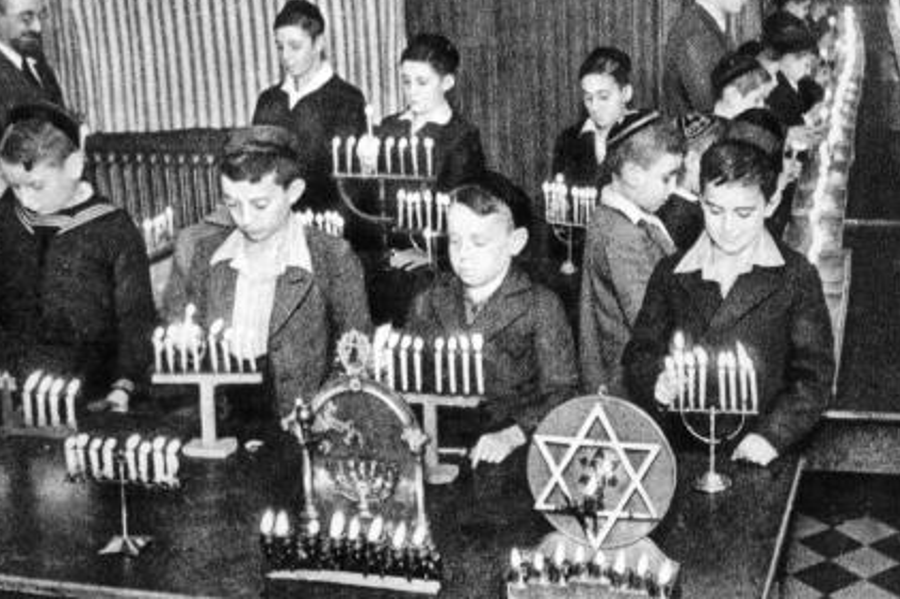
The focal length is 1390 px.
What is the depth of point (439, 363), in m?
3.617
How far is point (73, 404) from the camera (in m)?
3.910
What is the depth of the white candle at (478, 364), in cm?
365.4
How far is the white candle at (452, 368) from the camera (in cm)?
360.8
